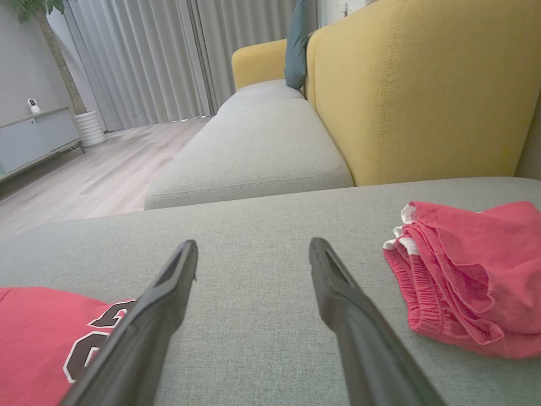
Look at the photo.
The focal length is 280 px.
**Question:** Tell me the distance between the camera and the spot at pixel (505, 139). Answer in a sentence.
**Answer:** The spot at pixel (505, 139) sits about 57.2 cm away.

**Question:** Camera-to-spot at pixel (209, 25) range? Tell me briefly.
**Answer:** 339.2 cm.

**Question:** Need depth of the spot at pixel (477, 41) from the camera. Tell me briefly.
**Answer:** Somewhere near 49.8 cm.

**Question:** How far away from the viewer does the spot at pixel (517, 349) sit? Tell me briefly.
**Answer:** Roughly 19.0 cm from the viewpoint.

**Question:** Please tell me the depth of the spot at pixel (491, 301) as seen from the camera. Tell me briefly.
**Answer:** Around 19.4 cm.

